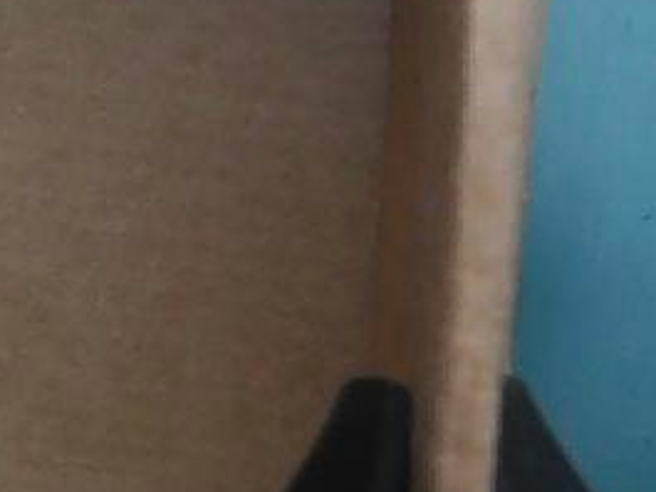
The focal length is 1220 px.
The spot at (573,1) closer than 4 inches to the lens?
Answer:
Nope
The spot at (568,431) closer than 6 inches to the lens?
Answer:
Nope
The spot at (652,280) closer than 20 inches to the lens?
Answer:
Yep
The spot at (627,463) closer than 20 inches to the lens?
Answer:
Yep
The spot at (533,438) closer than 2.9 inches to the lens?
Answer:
Nope
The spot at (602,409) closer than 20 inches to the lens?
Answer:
Yep
